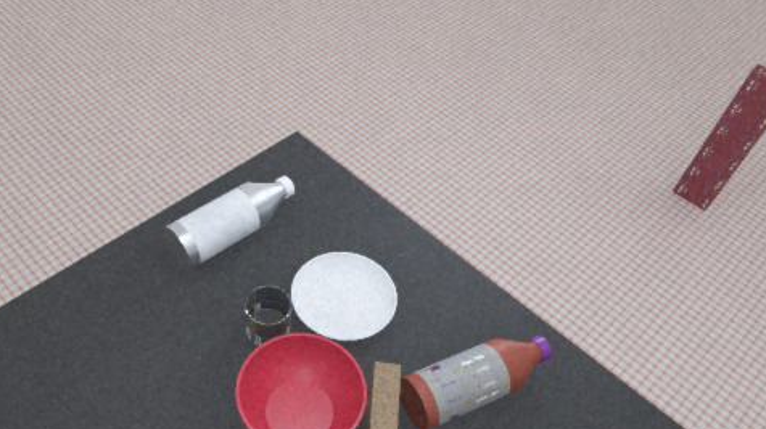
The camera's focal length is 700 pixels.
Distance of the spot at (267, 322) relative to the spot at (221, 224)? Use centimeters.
around 14.4 centimeters
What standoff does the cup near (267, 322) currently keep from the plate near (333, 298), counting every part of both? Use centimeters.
around 1.1 centimeters
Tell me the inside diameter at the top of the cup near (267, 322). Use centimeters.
around 5.3 centimeters
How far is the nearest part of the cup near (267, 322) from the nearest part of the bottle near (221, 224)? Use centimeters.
around 9.5 centimeters
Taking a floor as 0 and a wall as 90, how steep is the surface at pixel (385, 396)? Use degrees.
around 0°
